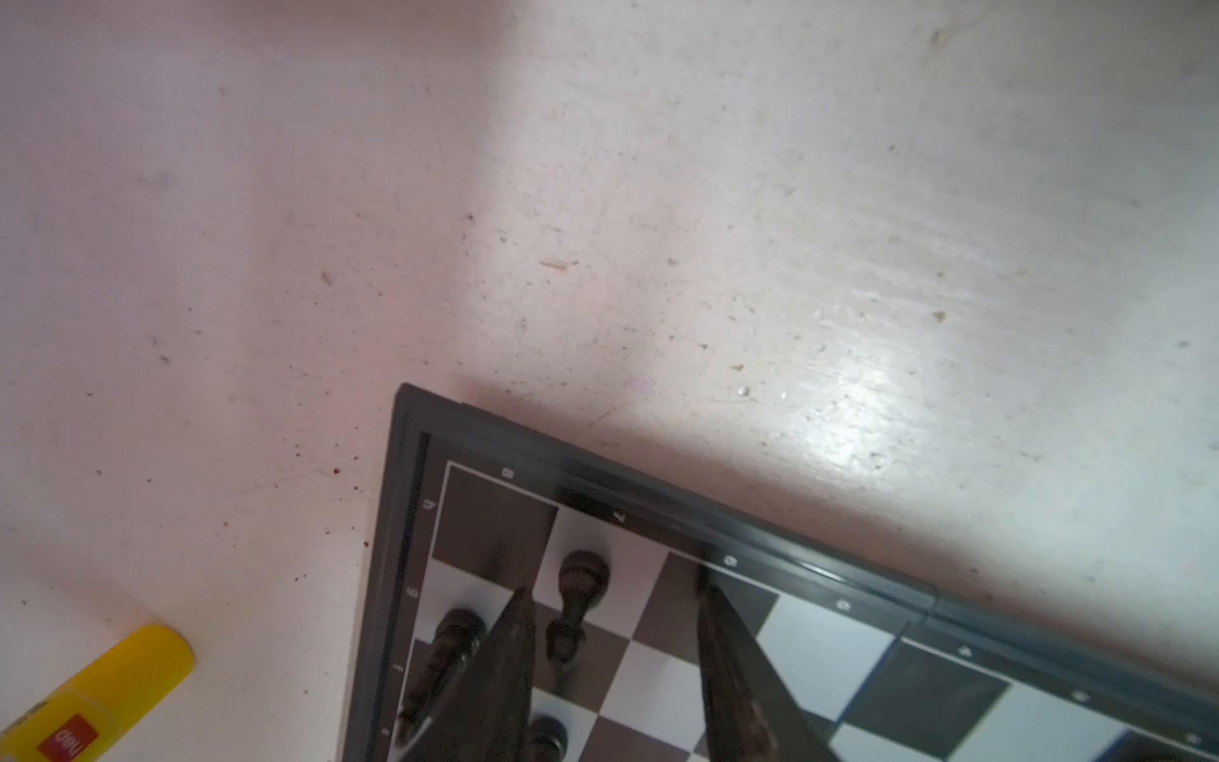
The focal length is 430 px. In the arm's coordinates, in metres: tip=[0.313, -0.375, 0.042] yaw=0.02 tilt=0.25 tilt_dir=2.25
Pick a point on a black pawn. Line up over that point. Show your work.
Black pawn: at (579, 588)
Going straight down, the gripper lands at: (616, 588)
Gap right in the picture ≈ -0.008 m
Gap up in the picture ≈ 0.004 m
Picture right, in the arm's axes = (cos(yaw), sin(yaw)) = (cos(0.02), sin(0.02)) = (1.000, 0.020)
Picture up, in the arm's axes = (-sin(yaw), cos(yaw)) = (-0.020, 1.000)
Move = gap right · picture right + gap up · picture up = -0.008 · (1.000, 0.020) + 0.004 · (-0.020, 1.000) = (-0.008, 0.004) m
New position = tip + move = (0.313, -0.375) + (-0.008, 0.004) = (0.305, -0.371) m
Distance to move = √((-0.008)² + 0.004²) = 0.009 m
Already lined up (within 0.02 m)? 0.009 < 0.02, so yes
